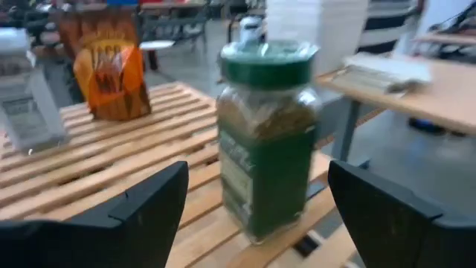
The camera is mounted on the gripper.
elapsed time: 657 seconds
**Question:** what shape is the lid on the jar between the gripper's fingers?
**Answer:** it's round, like a short cylinder.

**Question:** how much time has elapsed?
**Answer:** 657 seconds

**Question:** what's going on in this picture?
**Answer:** a gripper is reaching around a jar standing on a slatted wooden table, with a bag and another container behind it.

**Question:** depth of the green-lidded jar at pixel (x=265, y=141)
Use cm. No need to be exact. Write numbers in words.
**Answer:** Eleven centimetres.

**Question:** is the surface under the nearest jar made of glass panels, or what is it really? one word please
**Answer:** wood

